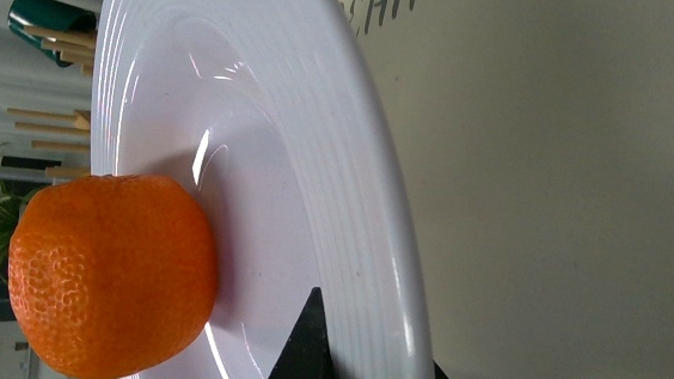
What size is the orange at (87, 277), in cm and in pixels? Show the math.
True size ≈ 6.3 cm
Opposite edges: (8, 277), (216, 277)
Size in pixels = 216 - 8 = 208 px
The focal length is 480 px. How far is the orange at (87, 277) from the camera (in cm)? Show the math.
Distance from the camera = focal length * true size / size in pixels = 480 * 6.3 / 208 = 14.5 cm
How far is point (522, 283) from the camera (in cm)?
15.6
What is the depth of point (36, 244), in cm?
13.4
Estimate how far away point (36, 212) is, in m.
0.141
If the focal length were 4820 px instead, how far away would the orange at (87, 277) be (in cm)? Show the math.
Distance from the camera = focal length * true size / size in pixels = 4820 * 6.3 / 208 = 146.0 cm
